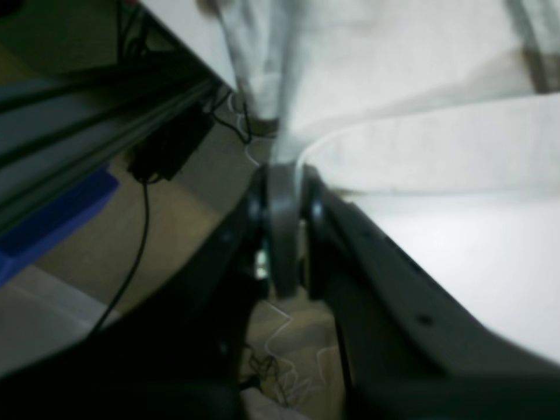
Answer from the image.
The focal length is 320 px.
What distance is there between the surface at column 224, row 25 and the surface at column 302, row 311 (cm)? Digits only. 103.8
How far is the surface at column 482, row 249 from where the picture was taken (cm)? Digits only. 15.4
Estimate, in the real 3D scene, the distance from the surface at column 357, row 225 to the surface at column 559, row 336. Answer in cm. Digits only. 19.6
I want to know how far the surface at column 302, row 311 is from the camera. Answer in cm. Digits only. 106.2
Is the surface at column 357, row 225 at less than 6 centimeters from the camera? no
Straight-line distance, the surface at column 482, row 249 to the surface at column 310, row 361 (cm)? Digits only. 116.3
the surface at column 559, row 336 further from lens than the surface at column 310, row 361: no
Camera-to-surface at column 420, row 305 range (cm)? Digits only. 5.9
